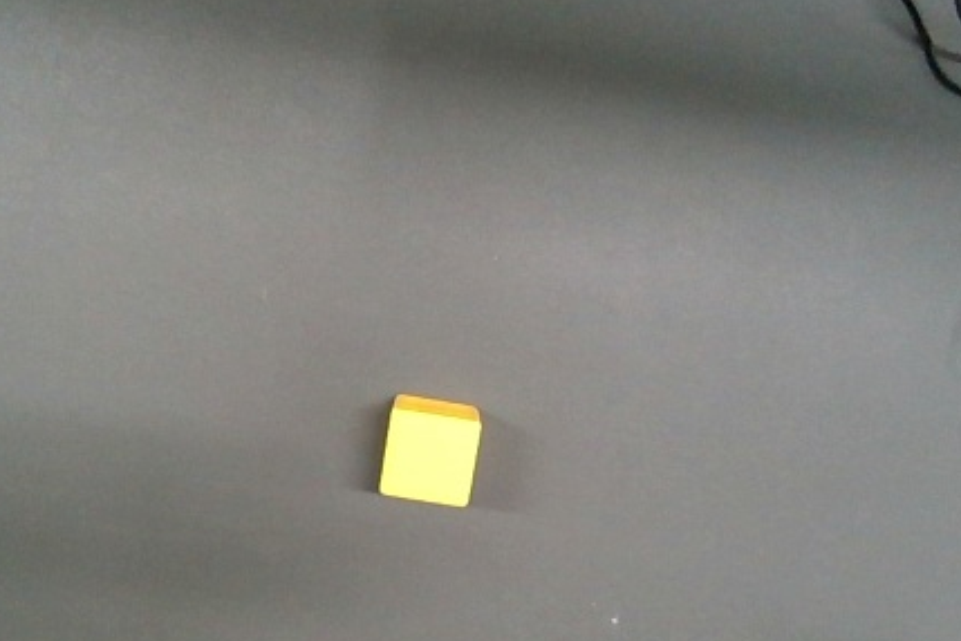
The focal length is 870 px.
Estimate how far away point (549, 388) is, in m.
0.525
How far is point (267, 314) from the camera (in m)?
0.522
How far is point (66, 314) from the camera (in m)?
0.525
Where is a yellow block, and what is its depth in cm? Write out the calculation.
Location: (433, 435)
Opposite edges: (423, 501), (439, 402)
Size in the image = √((439 - 423)² + (501 - 402)²) = 100 px
True size ≈ 5.7 cm
Distance from the camera = focal length · true size / size in the image = 870 · 5.7 / 100 = 49.6 cm
